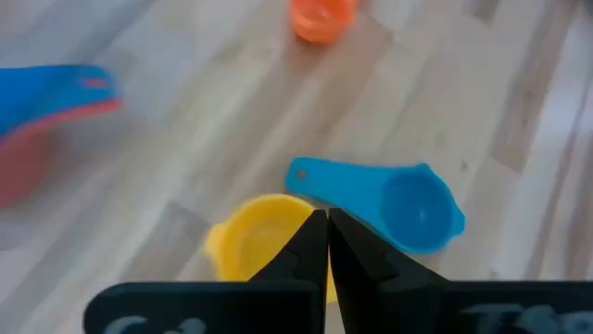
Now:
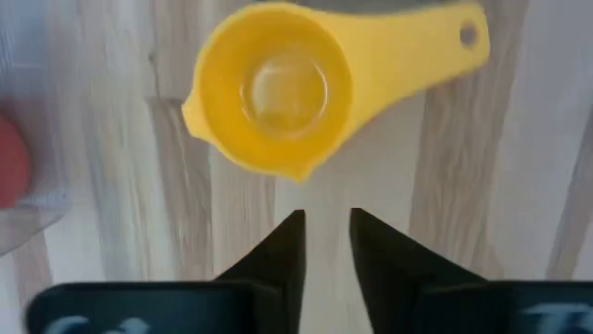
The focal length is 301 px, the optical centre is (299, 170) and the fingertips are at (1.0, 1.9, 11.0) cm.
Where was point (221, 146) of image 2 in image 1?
[222, 268]
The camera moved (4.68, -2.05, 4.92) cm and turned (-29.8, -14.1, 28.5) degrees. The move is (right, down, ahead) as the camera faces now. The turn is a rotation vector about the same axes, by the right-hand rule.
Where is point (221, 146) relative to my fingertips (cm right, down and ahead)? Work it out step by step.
In image 1: (222, 268)
Lens distortion: small
Without the rotation = (222, 268) rotated by (29.8, 14.1, -28.5) degrees = (313, 118)
Shift in x = 313 - 221 = 92 px
Pixels from centre = 313 - 299 = 14 px
Depth = (focal length × move right - pixels from centre × move ahead) / shift = (301 × 4.68 - 14 × 4.92) / 92 = (1408.68 - 68.88) / 92 = 1339.8 / 92 = 14.6 cm
Right of the camera = (x - centre x) × depth / focal length = (221 - 299) × 14.6 / 301 = -3.8 cm
Down from the camera = (y - centre y) × depth / focal length = (146 - 170) × 14.6 / 301 = -1.2 cm
Offset = (right, down, depth) - fingertips = (-3.8, -1.2, 14.6) - (1.0, 1.9, 11.0) = (-4.8, -3.1, 3.6) cm
Is that point where the fingertips would close? no
